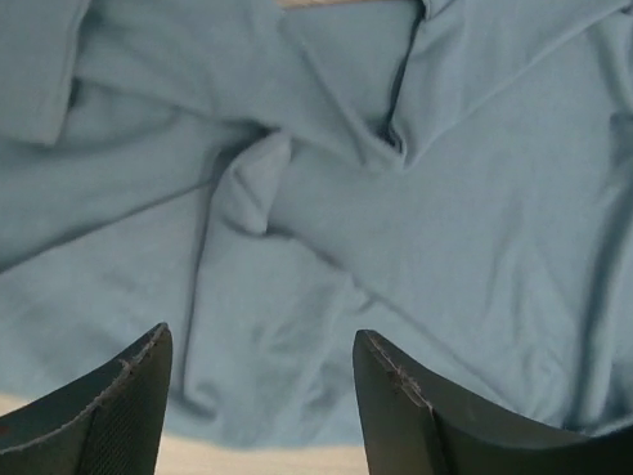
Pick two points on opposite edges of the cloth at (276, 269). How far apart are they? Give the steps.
Physical span ≈ 25.7 cm
Edges: (276, 7), (276, 444)
Span in pixels = 444 - 7 = 437 px
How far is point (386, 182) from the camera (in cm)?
30.2
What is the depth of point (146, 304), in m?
0.276
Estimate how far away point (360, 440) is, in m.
0.351
